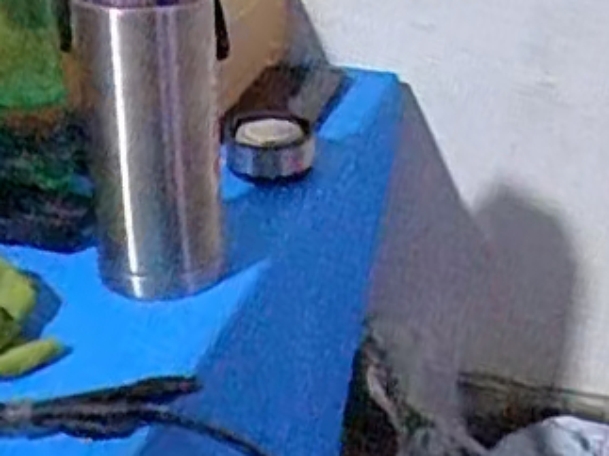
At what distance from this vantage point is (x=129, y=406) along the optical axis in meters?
0.553

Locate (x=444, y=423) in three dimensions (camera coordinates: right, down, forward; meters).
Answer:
(0.140, 0.196, 1.084)

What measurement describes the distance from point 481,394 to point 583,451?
116 mm

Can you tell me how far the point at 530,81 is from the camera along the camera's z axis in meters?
1.012

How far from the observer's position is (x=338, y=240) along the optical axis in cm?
105.9

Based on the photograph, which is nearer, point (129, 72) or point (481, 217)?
point (129, 72)

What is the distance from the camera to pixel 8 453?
537 mm

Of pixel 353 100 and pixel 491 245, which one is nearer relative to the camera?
pixel 353 100

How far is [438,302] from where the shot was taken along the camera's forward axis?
3.705 ft

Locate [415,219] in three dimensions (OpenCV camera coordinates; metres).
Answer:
(0.112, -0.009, 1.081)

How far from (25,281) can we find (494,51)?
1.753ft

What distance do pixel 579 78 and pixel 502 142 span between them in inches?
5.27

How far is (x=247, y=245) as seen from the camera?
101.2 cm

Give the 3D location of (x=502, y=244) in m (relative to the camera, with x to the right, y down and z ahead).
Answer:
(0.205, 0.016, 1.110)

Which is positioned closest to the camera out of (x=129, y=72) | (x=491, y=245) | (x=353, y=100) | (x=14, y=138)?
(x=129, y=72)

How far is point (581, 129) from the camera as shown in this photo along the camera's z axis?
101.8 centimetres

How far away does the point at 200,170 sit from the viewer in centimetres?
66.2

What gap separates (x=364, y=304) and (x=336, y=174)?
0.461 ft

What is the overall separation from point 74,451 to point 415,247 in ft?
1.984

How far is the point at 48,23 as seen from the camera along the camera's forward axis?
775 millimetres

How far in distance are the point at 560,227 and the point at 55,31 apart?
0.574 m

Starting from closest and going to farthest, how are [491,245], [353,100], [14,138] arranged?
[14,138]
[353,100]
[491,245]
